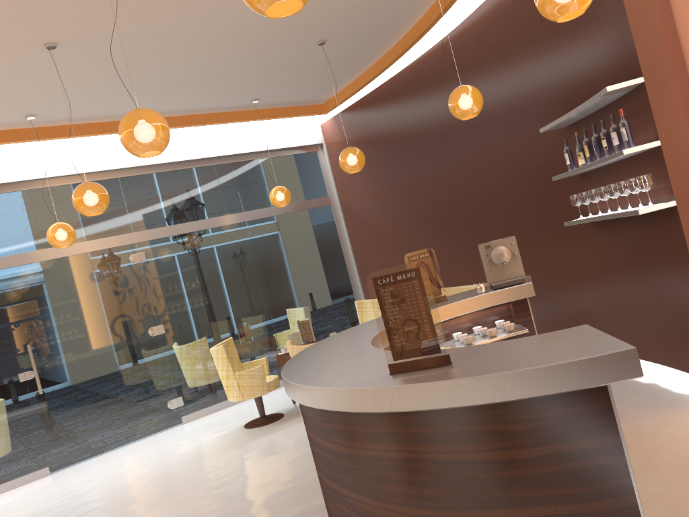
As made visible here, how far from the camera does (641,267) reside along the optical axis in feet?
15.7

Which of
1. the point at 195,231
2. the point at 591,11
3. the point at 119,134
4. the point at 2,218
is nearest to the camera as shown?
the point at 119,134

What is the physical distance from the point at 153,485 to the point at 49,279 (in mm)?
3168

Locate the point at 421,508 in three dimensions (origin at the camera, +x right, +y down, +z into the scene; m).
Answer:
(0.29, 0.94, 2.25)

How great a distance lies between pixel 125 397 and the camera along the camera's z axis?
25.0 ft

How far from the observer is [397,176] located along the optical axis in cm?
840

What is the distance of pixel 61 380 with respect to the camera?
725 centimetres

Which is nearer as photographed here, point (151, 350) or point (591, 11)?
point (591, 11)

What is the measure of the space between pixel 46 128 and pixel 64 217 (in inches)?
43.7

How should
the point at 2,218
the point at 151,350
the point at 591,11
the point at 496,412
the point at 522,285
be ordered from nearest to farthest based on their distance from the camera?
the point at 496,412, the point at 522,285, the point at 591,11, the point at 2,218, the point at 151,350

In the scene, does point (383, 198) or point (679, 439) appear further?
point (383, 198)

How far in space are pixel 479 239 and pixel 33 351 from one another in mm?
5521

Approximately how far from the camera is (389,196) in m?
8.66

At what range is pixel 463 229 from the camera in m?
7.46

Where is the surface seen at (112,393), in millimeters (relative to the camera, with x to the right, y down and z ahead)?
(-2936, 1704, 7537)

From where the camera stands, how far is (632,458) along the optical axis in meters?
3.58

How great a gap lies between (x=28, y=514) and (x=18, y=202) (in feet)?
11.9

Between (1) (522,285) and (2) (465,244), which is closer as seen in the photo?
(1) (522,285)

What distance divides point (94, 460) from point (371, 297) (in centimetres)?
616

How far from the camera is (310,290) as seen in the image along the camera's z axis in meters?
9.28

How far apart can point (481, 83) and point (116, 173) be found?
15.8 ft

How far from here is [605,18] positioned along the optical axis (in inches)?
172

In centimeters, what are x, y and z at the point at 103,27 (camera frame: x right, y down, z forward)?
(-204, -195, 505)
